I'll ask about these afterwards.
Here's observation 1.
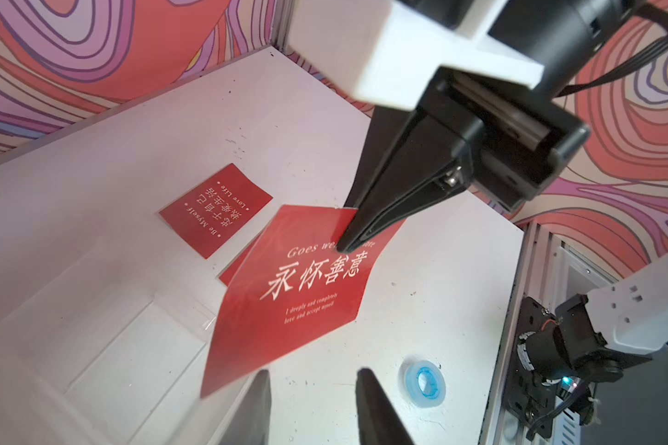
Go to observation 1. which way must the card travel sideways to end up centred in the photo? right
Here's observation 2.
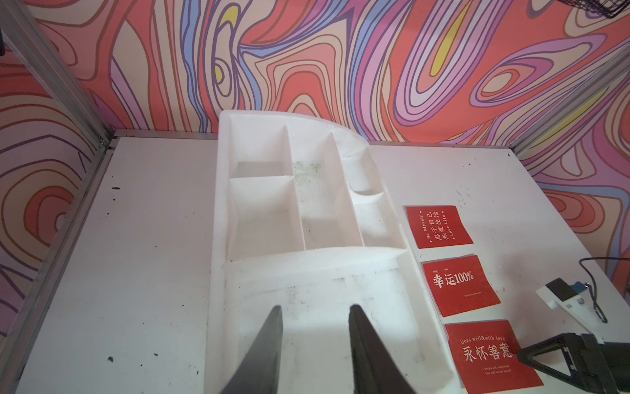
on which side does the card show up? right
